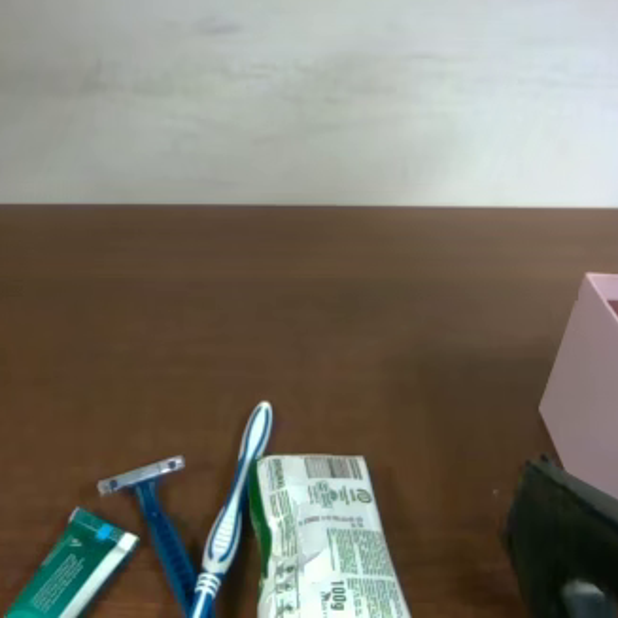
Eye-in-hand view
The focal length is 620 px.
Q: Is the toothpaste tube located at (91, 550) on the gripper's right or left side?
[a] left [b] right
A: a
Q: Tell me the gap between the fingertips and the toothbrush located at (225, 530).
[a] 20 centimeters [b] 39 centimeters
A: a
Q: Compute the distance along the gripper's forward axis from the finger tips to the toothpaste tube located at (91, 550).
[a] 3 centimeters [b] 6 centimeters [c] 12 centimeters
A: c
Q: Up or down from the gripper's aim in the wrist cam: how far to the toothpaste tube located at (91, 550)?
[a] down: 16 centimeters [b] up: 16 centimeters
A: a
